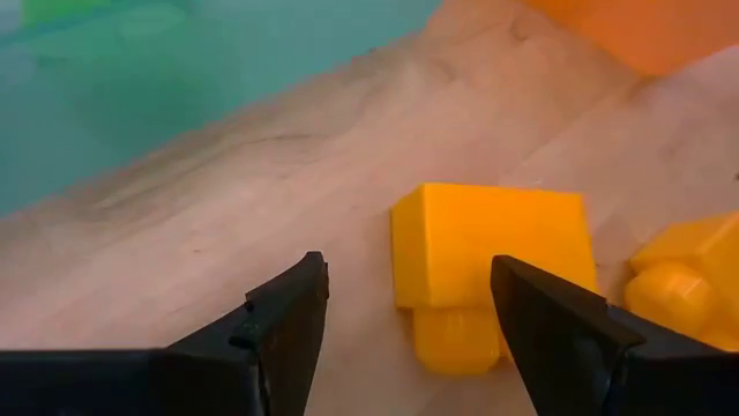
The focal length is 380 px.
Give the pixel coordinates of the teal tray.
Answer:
(173, 93)

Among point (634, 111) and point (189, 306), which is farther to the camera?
point (634, 111)

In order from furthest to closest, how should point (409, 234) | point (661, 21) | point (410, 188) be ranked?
point (661, 21)
point (410, 188)
point (409, 234)

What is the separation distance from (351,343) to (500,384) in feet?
0.200

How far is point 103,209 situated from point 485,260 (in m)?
0.121

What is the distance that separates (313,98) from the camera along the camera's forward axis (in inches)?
5.85

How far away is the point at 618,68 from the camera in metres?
0.204

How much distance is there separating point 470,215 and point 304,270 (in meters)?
0.055

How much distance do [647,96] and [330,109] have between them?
0.185 metres

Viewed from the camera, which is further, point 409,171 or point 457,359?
point 409,171

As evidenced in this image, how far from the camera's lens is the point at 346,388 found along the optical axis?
0.126m

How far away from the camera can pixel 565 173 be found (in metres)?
0.178

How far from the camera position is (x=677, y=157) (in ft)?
0.672

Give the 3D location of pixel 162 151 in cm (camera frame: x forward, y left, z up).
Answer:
(12.7, 7.2, 2.0)

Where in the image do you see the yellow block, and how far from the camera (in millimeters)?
(468, 240), 114 millimeters

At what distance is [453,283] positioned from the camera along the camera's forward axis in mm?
111

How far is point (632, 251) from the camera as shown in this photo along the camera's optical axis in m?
0.178

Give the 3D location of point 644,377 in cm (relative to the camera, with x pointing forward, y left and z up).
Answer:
(5.4, -4.0, -2.4)

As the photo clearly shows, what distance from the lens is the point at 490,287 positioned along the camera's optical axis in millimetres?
113
